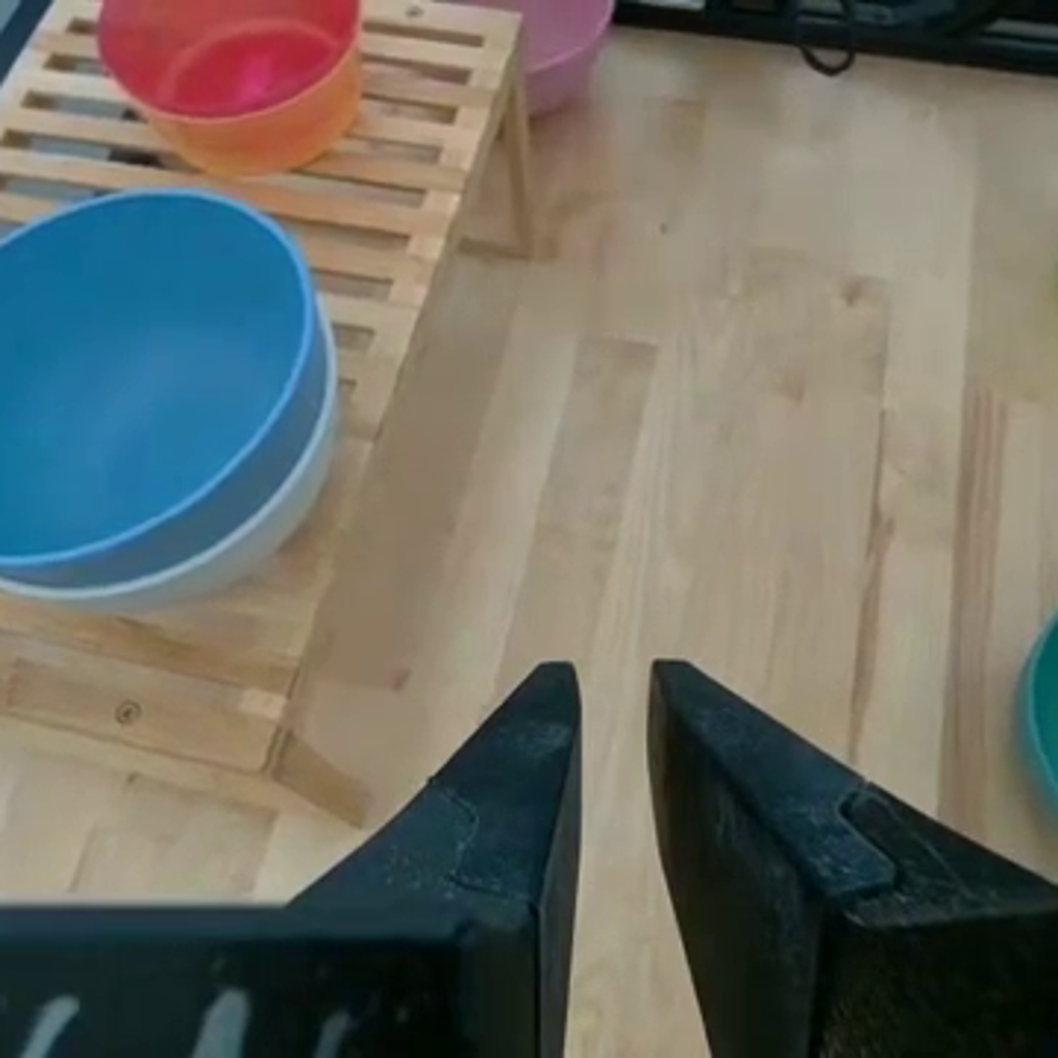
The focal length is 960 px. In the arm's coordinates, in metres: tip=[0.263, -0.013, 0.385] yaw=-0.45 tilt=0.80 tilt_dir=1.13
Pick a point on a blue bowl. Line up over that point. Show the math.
Blue bowl: pixel (98, 401)
Spot straight below the gripper: (570, 926)
Gap right in the image ≈ -0.178 m
Gap up in the image ≈ 0.173 m
Image right, in the arm's axes = (cos(yaw), sin(yaw)) = (cos(-0.45), sin(-0.45)) = (0.900, -0.435)
Image up, in the arm's axes = (-sin(yaw), cos(yaw)) = (0.435, 0.900)
Move = gap right × image right + gap up × image up = -0.178 × (0.900, -0.435) + 0.173 × (0.435, 0.900) = (-0.085, 0.233) m
Goal = tip + move = (0.263, -0.013) + (-0.085, 0.233) = (0.178, 0.220) m
Length of the move = √((-0.085)² + 0.233²) = 0.248 m
Lined up before the move (within 0.02 m)? 0.248 ≥ 0.02, so no
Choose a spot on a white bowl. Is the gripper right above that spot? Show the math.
White bowl: pixel (242, 553)
Spot straight below the gripper: (570, 926)
Gap right in the image ≈ -0.107 m
Gap up in the image ≈ 0.098 m
Image right, in the arm's axes = (cos(yaw), sin(yaw)) = (cos(-0.45), sin(-0.45)) = (0.900, -0.435)
Image up, in the arm's axes = (-sin(yaw), cos(yaw)) = (0.435, 0.900)
Move = gap right × image right + gap up × image up = -0.107 × (0.900, -0.435) + 0.098 × (0.435, 0.900) = (-0.054, 0.135) m
Goal = tip + move = (0.263, -0.013) + (-0.054, 0.135) = (0.209, 0.122) m
Length of the move = √((-0.054)² + 0.135²) = 0.145 m
Lined up (within 0.02 m)? 0.145 ≥ 0.02, so no
